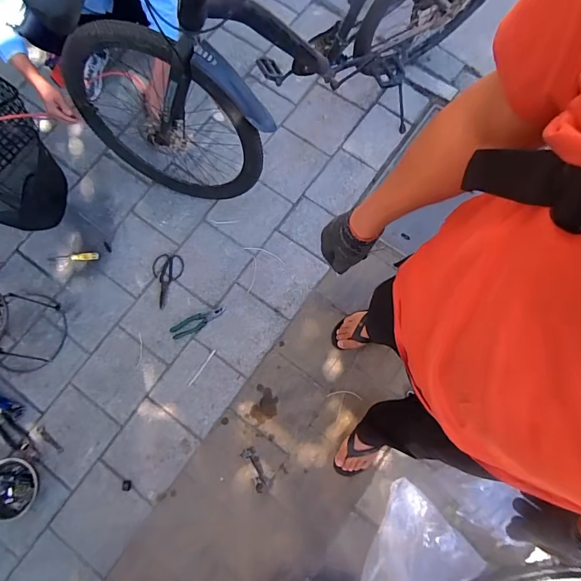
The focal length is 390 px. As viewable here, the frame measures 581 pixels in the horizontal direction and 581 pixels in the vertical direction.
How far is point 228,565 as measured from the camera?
1.203 metres

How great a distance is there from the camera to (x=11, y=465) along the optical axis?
1218 mm

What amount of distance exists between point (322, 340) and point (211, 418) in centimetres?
46.0

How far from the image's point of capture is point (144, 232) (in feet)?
4.727

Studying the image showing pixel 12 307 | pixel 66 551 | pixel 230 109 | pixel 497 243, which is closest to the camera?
pixel 497 243

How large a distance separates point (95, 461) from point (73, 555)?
10.87 inches

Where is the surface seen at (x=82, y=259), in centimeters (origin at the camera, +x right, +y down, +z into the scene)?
(-77.1, -11.2, 140.0)

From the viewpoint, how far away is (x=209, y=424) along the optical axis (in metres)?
1.290

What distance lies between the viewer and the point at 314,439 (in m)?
1.312

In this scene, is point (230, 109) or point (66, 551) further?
point (66, 551)

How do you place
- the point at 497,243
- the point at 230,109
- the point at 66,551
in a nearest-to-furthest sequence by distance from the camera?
the point at 497,243
the point at 230,109
the point at 66,551

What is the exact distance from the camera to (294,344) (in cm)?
136.6

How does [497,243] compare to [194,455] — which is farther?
[194,455]

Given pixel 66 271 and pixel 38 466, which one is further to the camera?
pixel 66 271

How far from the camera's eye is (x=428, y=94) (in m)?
1.623

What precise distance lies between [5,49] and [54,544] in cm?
152.0

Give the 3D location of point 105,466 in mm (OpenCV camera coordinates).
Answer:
(-621, 589, 1267)

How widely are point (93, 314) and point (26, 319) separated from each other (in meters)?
0.231

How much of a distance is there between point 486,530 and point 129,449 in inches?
45.13

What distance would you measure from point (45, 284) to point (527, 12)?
1544mm

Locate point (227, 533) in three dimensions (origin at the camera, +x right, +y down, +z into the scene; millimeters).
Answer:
(-203, 776, 1229)

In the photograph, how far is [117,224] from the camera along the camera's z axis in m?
1.428

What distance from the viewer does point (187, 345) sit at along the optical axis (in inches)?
53.09
